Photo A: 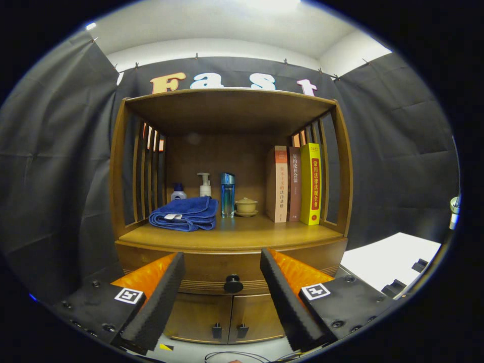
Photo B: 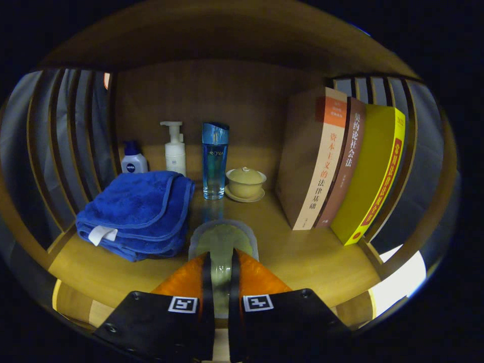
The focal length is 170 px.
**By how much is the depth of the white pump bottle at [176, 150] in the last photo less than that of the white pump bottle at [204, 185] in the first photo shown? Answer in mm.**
307 mm

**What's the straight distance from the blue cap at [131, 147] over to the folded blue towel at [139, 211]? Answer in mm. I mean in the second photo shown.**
214 mm

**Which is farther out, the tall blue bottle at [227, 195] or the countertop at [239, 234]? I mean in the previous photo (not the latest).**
The tall blue bottle

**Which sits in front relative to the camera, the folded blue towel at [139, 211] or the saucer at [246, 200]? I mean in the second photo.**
The folded blue towel

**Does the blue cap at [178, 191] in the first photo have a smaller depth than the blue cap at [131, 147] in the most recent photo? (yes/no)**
No

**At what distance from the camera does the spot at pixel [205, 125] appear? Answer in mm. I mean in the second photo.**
288 mm

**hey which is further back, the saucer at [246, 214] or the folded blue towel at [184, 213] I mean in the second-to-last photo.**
The saucer

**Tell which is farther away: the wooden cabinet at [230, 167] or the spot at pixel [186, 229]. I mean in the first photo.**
The wooden cabinet at [230, 167]

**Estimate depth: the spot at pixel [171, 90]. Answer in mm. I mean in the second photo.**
294 mm

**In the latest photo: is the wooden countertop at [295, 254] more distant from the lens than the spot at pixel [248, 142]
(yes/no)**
No

